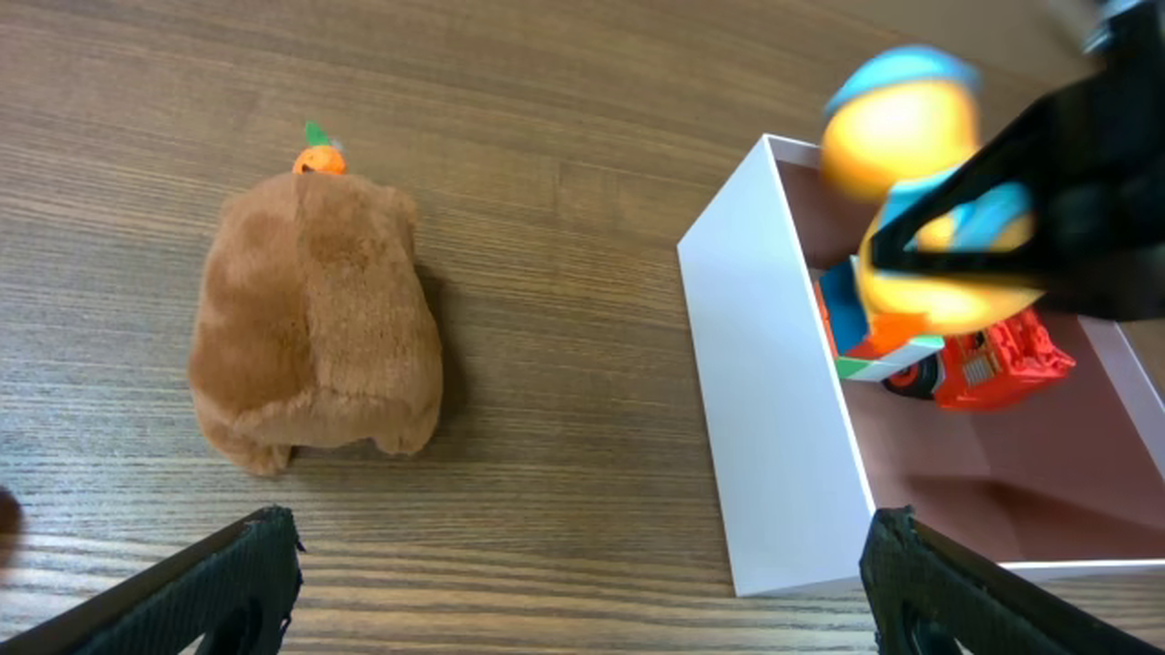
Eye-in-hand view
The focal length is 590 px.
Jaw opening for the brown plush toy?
Maybe 6.9 cm.
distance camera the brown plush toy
Somewhere near 17.4 cm.
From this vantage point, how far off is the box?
Looks like 30.4 cm.
